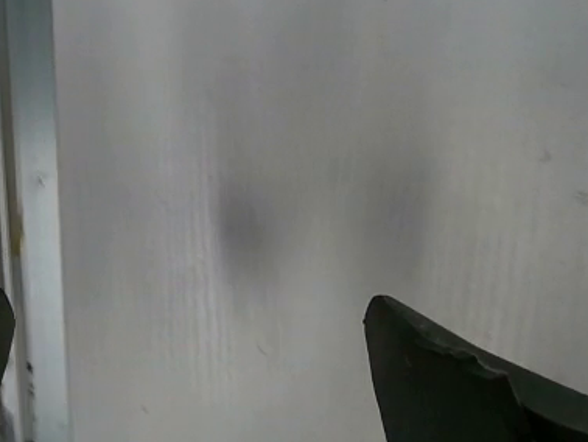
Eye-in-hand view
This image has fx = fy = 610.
closer to viewer pixel (357, 340) vs pixel (484, 417): pixel (484, 417)
pixel (207, 249) z distance from camera (cm): 24.6
pixel (67, 201) camera range (cm): 25.2
closest between pixel (39, 182) and pixel (557, 122): pixel (557, 122)
